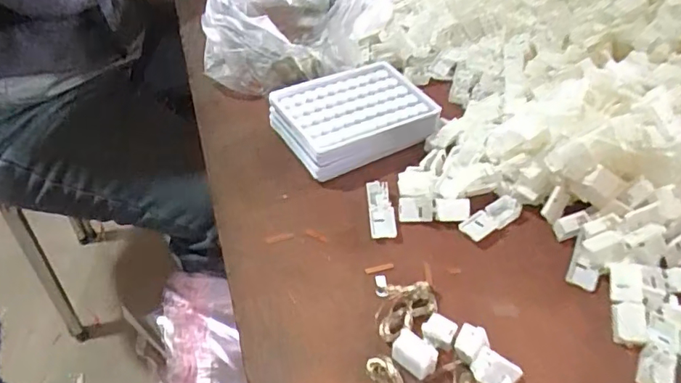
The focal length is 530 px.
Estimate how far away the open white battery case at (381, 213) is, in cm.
43.2
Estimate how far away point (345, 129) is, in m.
0.474
